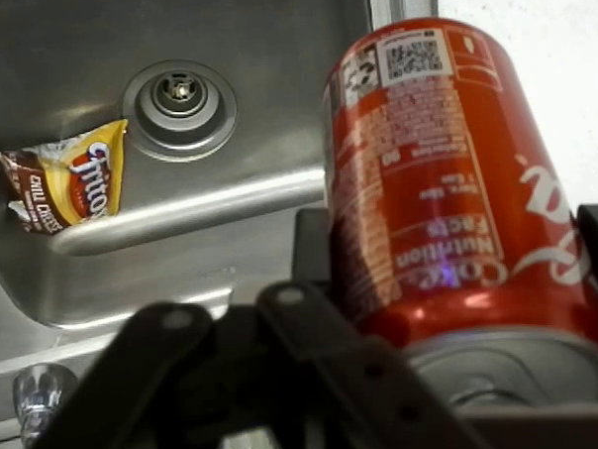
**I'd like to know the width of the drain @ [177, 98]. (in inches)**
4.1

**Tell me the distance between the drain @ [177, 98] and the can @ [458, 259]. (in inches)**
23.0

